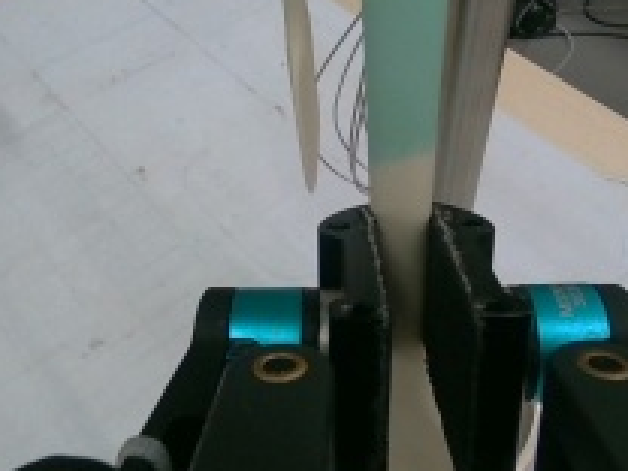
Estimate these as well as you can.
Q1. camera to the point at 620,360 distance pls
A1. 0.069 metres

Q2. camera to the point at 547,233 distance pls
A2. 0.437 metres

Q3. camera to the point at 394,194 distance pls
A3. 0.108 metres

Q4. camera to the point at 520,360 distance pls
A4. 0.077 metres

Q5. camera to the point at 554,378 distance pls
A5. 0.069 metres

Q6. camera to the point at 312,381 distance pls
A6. 0.066 metres

